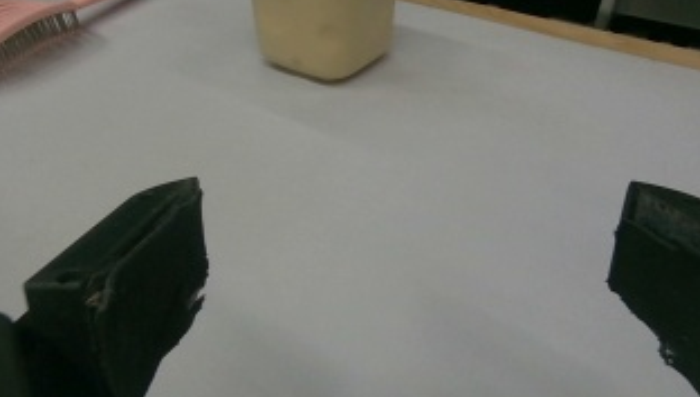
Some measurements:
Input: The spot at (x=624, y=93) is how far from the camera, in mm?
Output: ~328 millimeters.
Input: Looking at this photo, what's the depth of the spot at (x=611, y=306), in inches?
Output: ~7.6 inches.
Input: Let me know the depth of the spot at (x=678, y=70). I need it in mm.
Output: ~354 millimeters.
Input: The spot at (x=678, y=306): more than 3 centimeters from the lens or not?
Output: Yes.
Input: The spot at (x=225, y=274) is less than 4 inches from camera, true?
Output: No.
